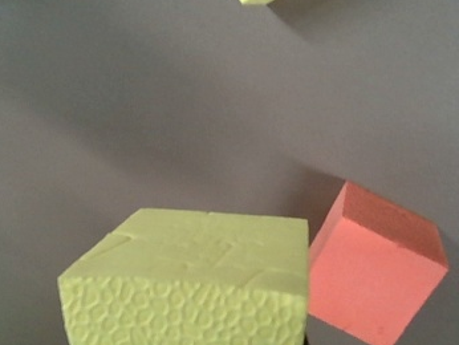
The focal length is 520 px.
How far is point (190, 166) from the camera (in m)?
0.341
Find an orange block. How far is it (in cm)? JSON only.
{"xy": [377, 255], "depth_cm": 26.3}
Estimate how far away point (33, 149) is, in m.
0.368
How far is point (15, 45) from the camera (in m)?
0.345
